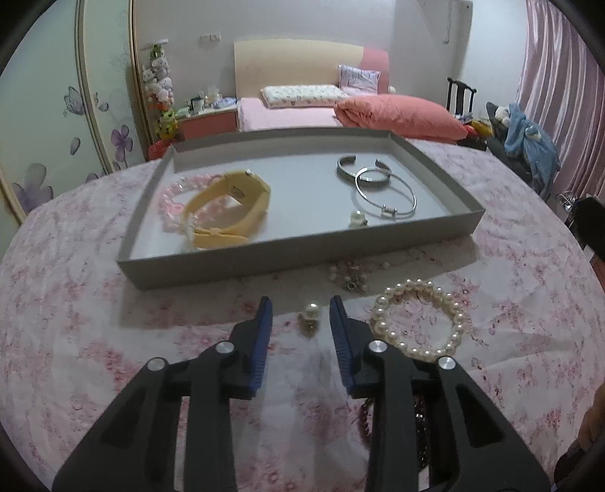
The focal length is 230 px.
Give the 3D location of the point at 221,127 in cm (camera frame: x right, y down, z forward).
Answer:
(-62.0, -92.3, 155.6)

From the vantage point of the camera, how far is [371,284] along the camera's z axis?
16.1 cm

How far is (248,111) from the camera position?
1.396 meters

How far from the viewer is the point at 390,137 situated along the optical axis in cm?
31.4

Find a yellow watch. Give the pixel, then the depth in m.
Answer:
(230, 206), 0.211 m

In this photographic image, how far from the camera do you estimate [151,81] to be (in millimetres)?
1170

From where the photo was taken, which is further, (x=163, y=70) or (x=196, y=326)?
(x=163, y=70)

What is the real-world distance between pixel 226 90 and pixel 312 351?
2.143 meters

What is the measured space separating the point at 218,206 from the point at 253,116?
55.55 inches

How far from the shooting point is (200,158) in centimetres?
26.8

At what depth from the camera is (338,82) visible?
5.592 feet

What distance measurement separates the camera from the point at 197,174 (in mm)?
258

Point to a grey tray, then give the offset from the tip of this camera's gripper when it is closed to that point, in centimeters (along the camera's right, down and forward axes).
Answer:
[302,260], offset (0.1, -2.5, 3.0)

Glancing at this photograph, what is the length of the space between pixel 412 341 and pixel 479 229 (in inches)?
6.93

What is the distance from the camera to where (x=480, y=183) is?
29.3 centimetres

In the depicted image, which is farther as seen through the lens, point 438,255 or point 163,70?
point 163,70

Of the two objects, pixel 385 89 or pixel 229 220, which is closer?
pixel 229 220

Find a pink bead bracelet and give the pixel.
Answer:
[170,199]

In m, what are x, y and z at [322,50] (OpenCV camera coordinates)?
(0.178, -1.704, 1.481)

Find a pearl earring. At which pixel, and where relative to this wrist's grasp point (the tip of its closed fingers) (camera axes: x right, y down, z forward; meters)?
[357, 218], offset (0.048, -0.059, 0.064)

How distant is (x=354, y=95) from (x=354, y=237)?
1915 mm

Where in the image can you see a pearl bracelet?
(420, 320)
